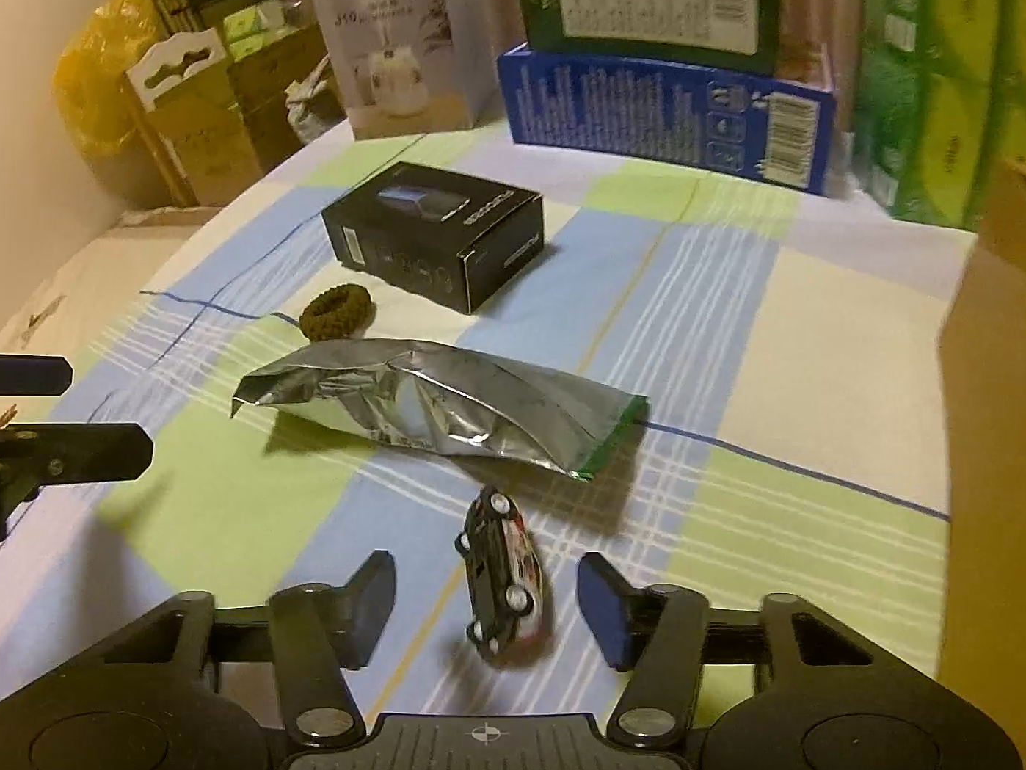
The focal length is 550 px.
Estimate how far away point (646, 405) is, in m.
0.254
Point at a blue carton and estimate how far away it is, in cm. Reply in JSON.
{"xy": [729, 122], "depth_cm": 33.9}
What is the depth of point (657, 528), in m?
0.216
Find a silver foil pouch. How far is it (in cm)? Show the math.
Location: (448, 400)
Edge pixels: (430, 451), (450, 346)
Size in pixels = sqrt((450 - 430)^2 + (451 - 346)^2) = 107 px
Real size ≈ 4.5 cm
Distance from the camera = focal length * real size / size in pixels = 550 * 4.5 / 107 = 23.1 cm
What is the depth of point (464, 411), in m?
0.214
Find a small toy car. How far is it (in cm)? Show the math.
Location: (505, 579)
Edge pixels: (467, 574), (540, 565)
Size in pixels = sqrt((540 - 467)^2 + (574 - 565)^2) = 74 px
Real size ≈ 2.7 cm
Distance from the camera = focal length * real size / size in pixels = 550 * 2.7 / 74 = 20.1 cm
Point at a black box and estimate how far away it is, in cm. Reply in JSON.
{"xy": [448, 238], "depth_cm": 29.1}
